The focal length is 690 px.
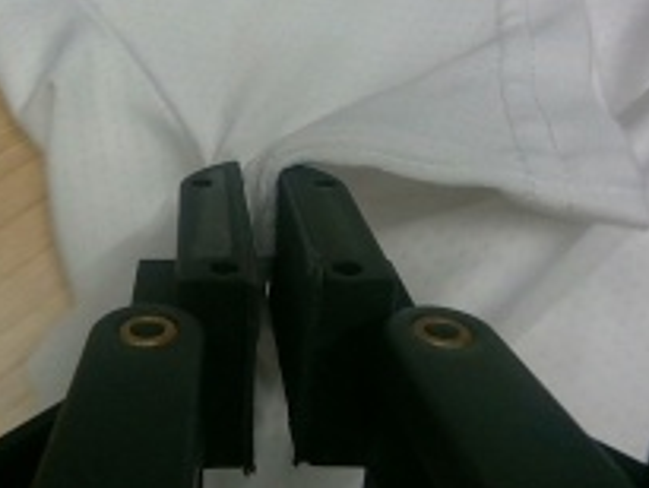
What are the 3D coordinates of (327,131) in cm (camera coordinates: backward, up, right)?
(-12.3, 2.0, 0.0)

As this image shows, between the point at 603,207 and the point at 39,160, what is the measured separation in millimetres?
97

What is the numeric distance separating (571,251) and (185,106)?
0.069m

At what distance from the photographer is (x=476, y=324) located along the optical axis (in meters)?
0.079

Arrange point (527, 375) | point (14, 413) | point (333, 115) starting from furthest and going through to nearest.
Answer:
point (333, 115) → point (14, 413) → point (527, 375)

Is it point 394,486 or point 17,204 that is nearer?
point 394,486

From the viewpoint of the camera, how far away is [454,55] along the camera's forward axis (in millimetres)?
142

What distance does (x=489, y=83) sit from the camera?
0.136 m

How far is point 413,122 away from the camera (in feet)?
0.413

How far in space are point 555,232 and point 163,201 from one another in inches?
2.44

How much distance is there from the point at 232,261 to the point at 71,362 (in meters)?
0.045

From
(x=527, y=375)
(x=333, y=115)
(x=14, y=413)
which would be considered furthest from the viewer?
(x=333, y=115)

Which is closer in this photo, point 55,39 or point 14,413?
point 14,413

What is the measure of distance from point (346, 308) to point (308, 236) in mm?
12

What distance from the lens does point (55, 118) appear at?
0.121 meters

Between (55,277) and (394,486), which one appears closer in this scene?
(394,486)

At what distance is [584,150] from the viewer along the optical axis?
0.123 m

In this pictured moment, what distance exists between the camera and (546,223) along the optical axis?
11.6 centimetres

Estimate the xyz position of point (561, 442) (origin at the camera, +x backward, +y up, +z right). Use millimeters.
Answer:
(-63, -16, 19)

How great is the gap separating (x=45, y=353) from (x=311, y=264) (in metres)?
0.057

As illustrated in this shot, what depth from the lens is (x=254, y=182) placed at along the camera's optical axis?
116 mm

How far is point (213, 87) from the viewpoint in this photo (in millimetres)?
129

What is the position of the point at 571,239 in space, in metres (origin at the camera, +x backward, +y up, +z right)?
(-0.115, 0.001, 0.037)
